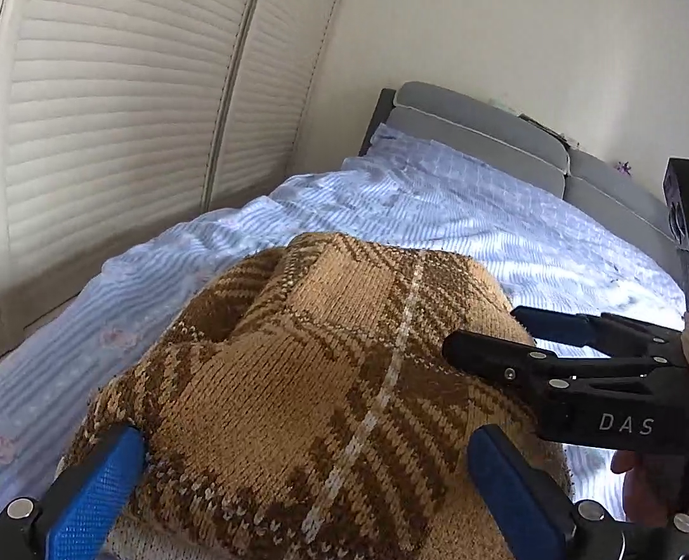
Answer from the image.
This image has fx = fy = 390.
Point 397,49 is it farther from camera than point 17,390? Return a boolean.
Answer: True
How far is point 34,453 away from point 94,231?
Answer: Straight line: 91.4 cm.
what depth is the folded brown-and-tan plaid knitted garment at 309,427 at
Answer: Depth: 10.0 cm.
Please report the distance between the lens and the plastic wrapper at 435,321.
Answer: I don't see any plastic wrapper in this image.
